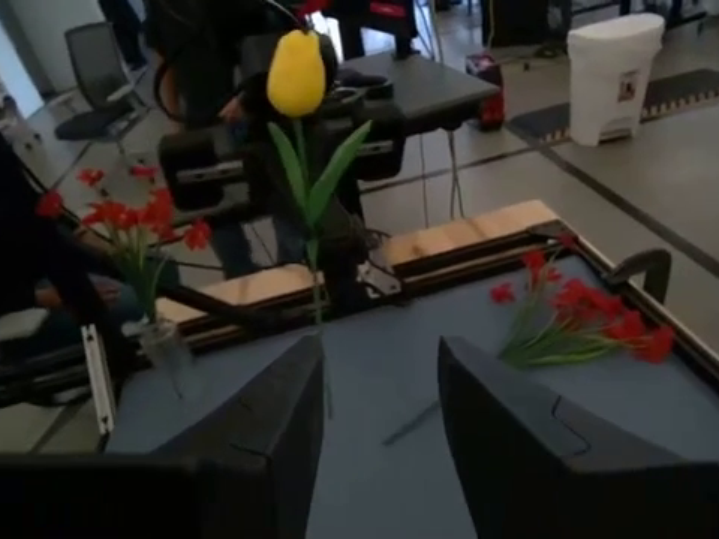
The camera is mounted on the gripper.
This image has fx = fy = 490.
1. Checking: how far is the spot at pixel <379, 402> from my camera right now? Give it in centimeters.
Approx. 61.7 centimeters.
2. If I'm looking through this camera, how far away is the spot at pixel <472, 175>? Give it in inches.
Approx. 114.5 inches.
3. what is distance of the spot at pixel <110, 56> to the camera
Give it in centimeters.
Approx. 341.2 centimeters.
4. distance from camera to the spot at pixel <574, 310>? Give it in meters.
Approx. 0.649 meters.
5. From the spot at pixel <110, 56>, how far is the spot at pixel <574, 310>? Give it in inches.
Approx. 149.9 inches.
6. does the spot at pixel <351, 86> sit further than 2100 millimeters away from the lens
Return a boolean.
False
